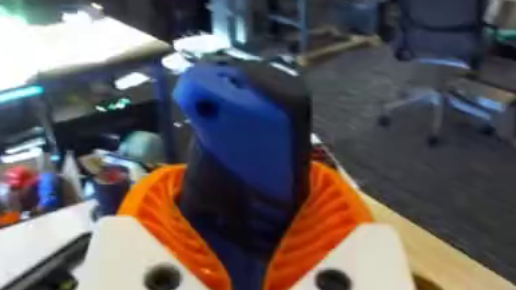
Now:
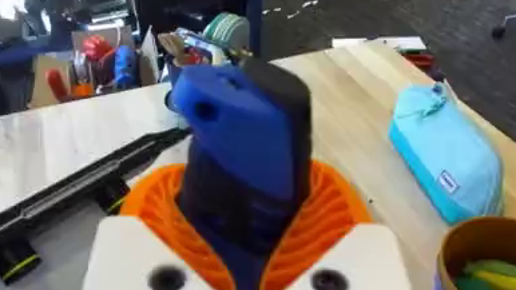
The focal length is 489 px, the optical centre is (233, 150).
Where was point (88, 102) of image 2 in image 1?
[18, 227]
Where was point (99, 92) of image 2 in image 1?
[27, 218]
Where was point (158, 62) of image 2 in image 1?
[80, 183]
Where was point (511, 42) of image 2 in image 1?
[395, 127]
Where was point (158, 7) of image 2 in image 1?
[73, 132]
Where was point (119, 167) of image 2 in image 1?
[63, 261]
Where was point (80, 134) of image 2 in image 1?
[12, 258]
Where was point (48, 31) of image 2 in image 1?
out of view
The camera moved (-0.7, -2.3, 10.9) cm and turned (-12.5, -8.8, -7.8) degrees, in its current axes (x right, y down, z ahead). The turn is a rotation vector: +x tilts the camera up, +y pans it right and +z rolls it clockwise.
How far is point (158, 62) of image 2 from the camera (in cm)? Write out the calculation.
Same point in image 1: (80, 183)
Lens distortion: small
Corrected for the turn = (80, 183) rotated by (12.5, 8.8, 7.8) degrees = (162, 61)
Disparity in x = 162 - 158 = 4 px, too small to triangulate
Estimated depth ≈ 106.6 cm
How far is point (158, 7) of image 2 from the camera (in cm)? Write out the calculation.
Same point in image 1: (73, 132)
Lens distortion: small
Corrected for the turn = (73, 132) rotated by (12.5, 8.8, 7.8) degrees = (160, 9)
Disparity in x = 160 - 158 = 2 px, too small to triangulate
Estimated depth ≈ 214.9 cm
